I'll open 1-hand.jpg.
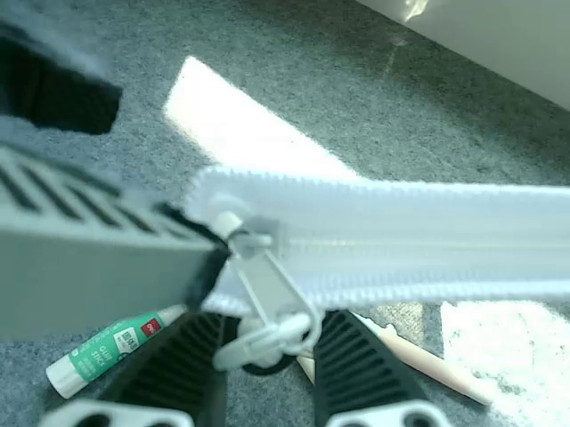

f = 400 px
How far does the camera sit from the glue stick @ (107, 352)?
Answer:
0.212m.
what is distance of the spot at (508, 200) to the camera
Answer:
Roughly 0.104m.
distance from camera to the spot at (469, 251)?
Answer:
It's roughly 0.112m from the lens.
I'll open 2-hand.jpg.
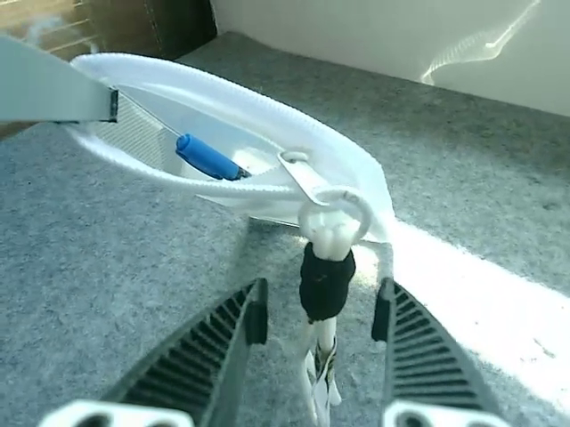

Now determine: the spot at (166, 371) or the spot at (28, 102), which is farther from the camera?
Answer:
The spot at (28, 102) is further.
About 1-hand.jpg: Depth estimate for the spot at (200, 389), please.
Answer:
Its depth is about 0.085m.
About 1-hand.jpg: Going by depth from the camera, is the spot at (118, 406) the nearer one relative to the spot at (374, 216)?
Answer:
Yes.
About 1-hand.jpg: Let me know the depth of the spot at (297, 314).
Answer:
Its depth is about 0.098m.
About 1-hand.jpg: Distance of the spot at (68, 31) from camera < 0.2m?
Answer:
No.
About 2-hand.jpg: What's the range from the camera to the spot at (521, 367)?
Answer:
Its depth is about 0.231m.
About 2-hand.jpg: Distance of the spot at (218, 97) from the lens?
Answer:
The spot at (218, 97) sits about 0.144m away.
